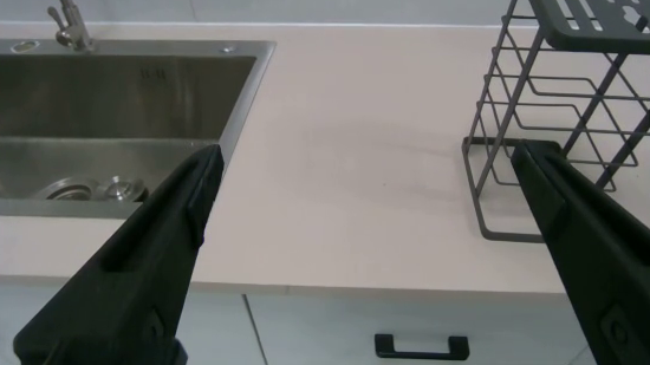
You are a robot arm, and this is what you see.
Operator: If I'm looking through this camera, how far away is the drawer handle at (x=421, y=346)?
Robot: ~40.1 centimetres
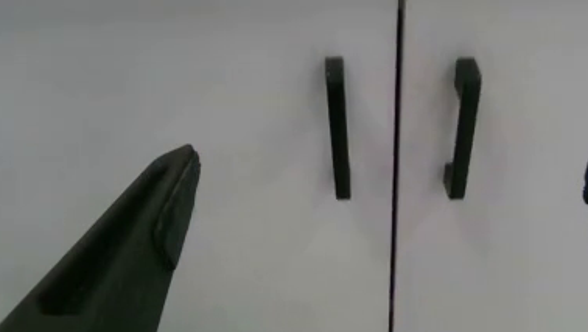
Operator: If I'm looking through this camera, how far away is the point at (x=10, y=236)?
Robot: ~41.5 centimetres
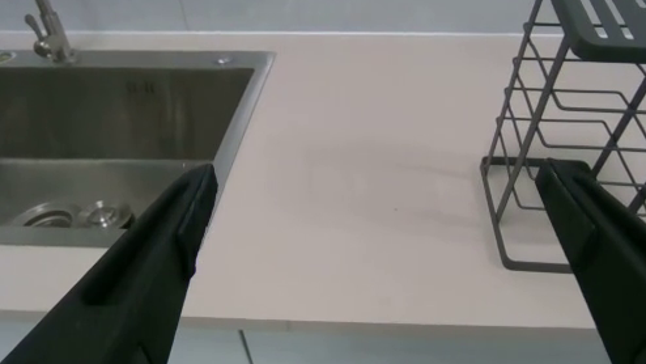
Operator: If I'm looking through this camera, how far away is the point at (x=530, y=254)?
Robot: ~34.3 centimetres
